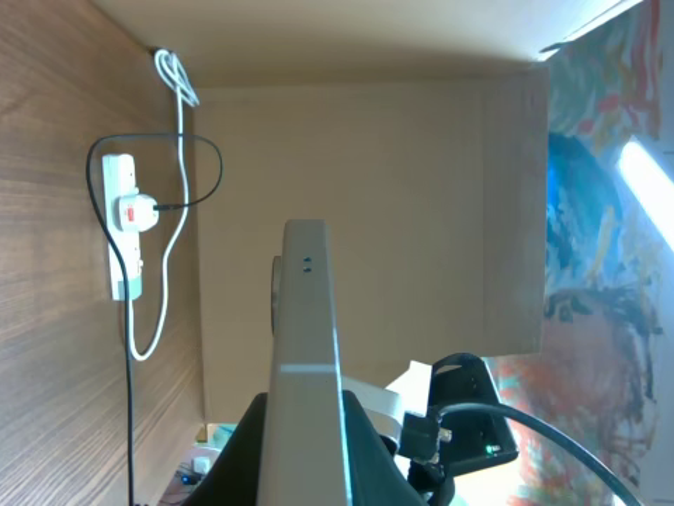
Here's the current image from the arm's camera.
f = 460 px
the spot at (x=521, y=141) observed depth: 1.0m
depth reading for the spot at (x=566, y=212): 2.5m
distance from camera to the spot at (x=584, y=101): 2.4m
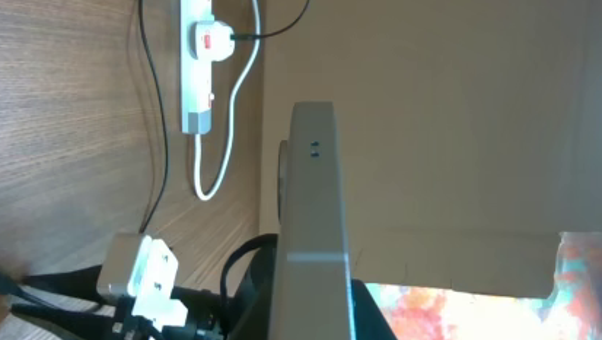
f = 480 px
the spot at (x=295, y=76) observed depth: 1.0m
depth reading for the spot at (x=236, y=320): 0.4m
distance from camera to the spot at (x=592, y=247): 2.4m
